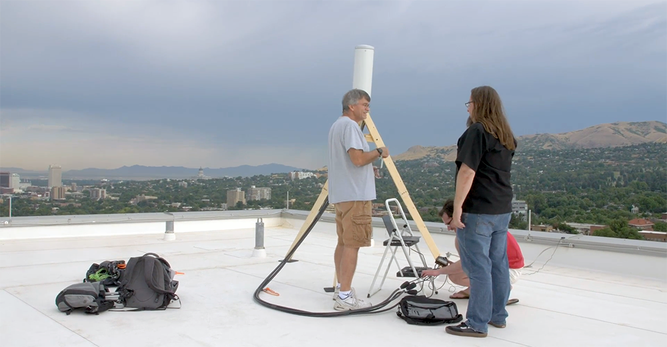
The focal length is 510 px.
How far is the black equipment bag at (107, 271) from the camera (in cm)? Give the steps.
Edge pixels: (85, 273), (122, 273)
Real span ≈ 32.2 cm
Span in pixels = 122 − 85 = 37 px
Depth = focal length × real span / span in pixels = 510 × 32.2 / 37 = 443.8 cm
